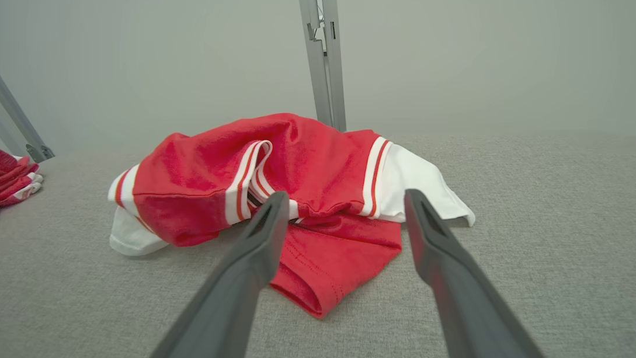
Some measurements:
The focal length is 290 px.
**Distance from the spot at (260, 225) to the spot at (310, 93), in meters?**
0.667 m

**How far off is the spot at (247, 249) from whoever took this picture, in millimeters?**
82 mm

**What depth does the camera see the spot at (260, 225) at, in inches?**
3.7 in

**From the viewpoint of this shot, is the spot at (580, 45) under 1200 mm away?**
Yep

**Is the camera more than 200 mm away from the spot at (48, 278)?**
Yep

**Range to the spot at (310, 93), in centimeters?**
72.1 cm

